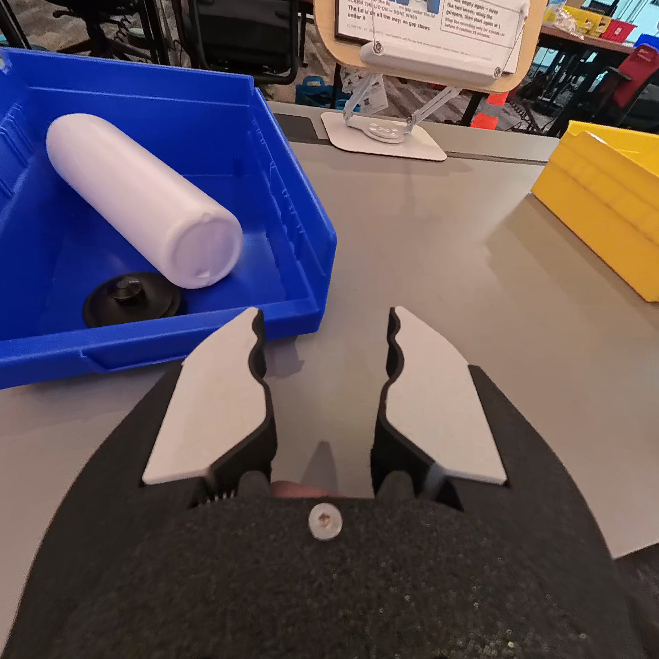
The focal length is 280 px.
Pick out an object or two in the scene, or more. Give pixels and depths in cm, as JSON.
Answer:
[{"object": "black round lid", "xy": [131, 298], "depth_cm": 19.6}, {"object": "white bottle", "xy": [142, 199], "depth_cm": 20.2}, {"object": "yellow bin", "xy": [606, 199], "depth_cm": 38.0}, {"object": "white stand", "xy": [385, 131], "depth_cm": 52.5}, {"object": "blue bin", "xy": [292, 228], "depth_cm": 22.2}]

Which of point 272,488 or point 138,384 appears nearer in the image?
point 272,488

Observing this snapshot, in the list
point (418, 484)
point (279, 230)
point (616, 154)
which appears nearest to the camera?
point (418, 484)

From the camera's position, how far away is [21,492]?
14.9 centimetres

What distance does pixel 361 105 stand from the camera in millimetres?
2062

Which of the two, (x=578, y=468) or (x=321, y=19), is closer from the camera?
(x=578, y=468)

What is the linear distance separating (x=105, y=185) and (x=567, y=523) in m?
0.312

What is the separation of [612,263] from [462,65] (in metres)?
0.343

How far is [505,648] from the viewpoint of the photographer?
1.44 inches

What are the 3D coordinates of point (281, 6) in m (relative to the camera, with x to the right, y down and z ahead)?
(-0.217, -1.465, 1.252)

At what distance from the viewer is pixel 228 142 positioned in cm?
33.8

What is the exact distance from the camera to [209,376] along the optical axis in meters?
0.085

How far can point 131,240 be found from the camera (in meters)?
0.219

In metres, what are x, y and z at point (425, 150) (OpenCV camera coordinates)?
(0.182, -0.339, 0.524)

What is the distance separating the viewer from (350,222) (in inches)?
13.84

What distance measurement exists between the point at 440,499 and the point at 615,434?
0.275 m

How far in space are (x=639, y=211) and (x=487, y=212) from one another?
0.168m

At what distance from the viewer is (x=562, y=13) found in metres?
1.903
